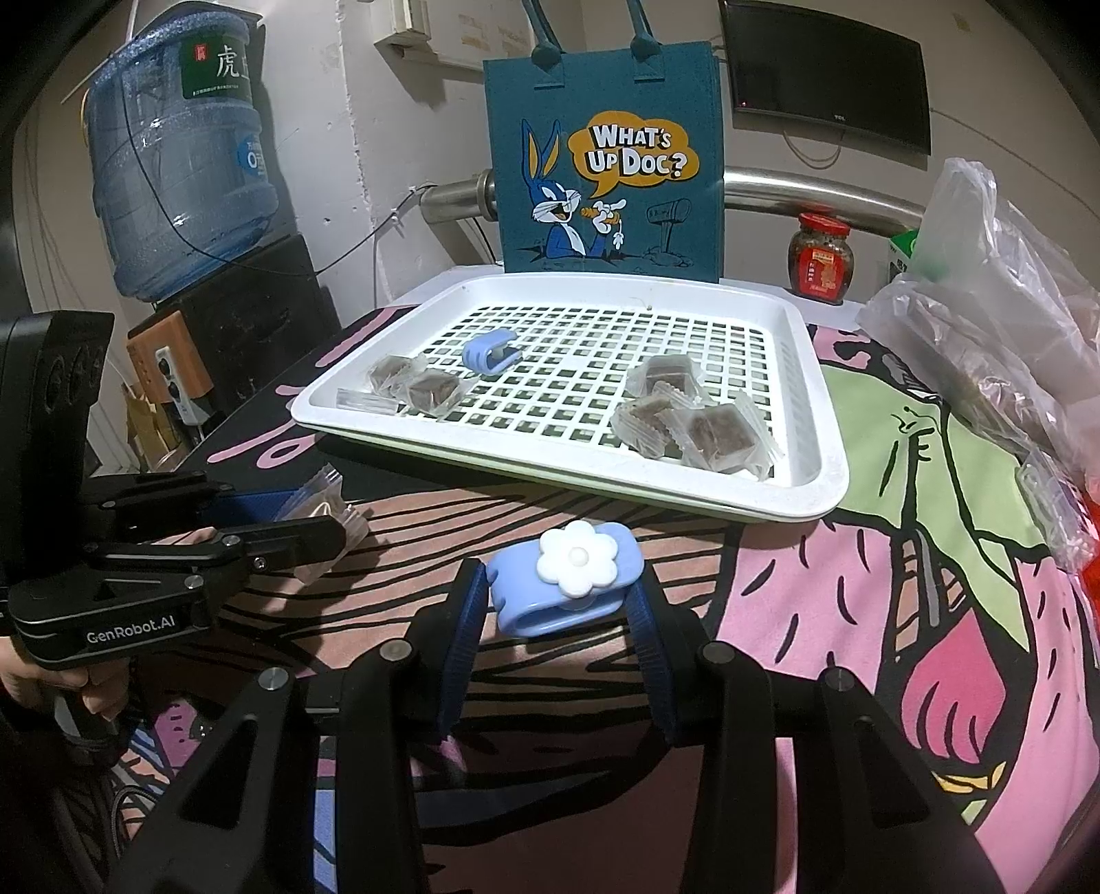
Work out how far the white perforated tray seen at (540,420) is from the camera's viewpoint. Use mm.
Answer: Maybe 232 mm.
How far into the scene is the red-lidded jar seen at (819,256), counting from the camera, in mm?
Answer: It's 362 mm away.
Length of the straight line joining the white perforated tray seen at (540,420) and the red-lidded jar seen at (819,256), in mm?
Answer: roughly 389 mm
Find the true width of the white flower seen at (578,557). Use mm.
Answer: 19 mm, roughly.
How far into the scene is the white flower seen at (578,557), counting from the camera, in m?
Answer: About 0.106 m.
